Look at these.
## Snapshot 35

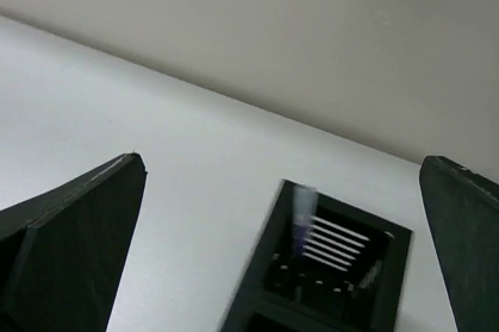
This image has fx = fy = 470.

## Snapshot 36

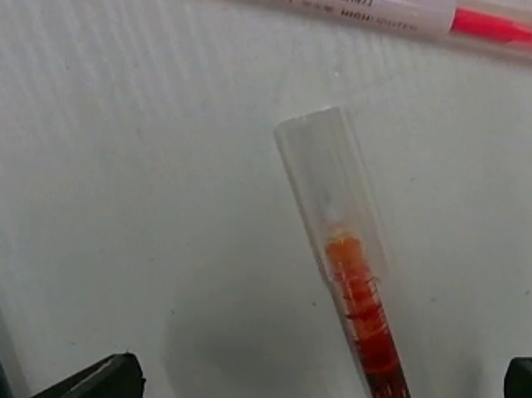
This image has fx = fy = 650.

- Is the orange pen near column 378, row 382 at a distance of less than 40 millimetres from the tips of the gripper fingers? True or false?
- True.
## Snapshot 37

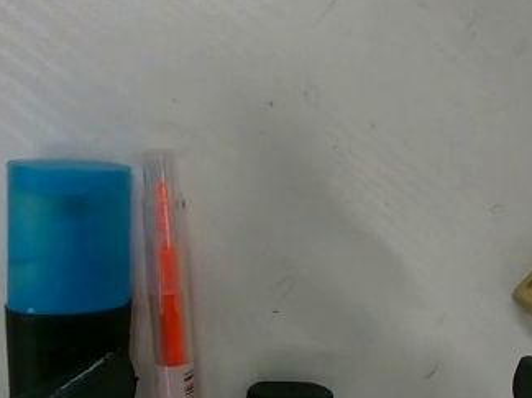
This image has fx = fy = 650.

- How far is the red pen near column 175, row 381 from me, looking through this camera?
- 162 millimetres.
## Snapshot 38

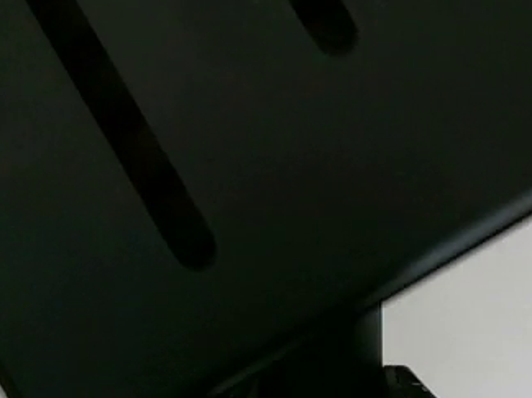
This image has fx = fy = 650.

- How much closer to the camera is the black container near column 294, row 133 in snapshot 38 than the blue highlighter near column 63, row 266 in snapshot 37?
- 52 millimetres.
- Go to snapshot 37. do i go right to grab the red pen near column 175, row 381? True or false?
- False.
